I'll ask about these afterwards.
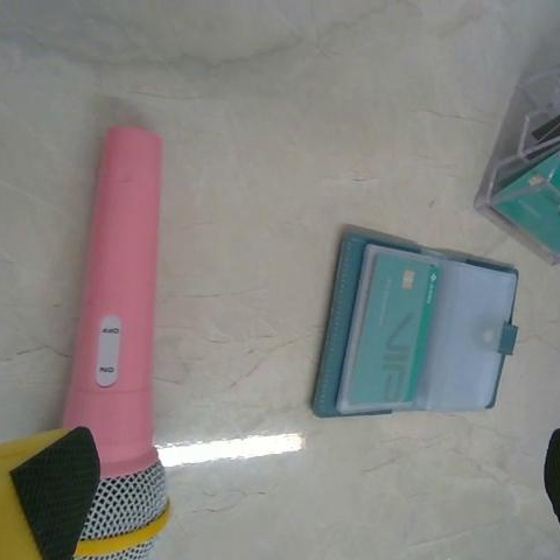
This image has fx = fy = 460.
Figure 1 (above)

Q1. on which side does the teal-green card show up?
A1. right

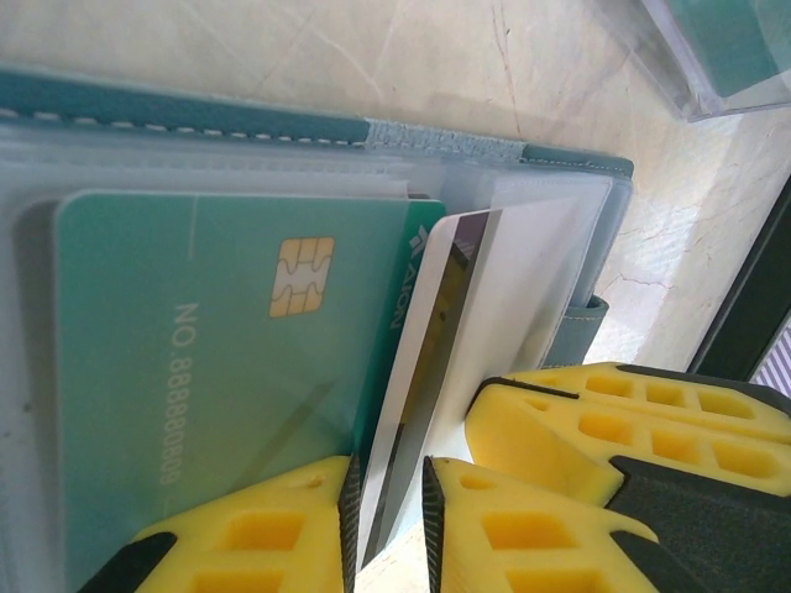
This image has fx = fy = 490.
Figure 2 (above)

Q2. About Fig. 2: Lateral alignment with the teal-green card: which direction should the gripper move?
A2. left

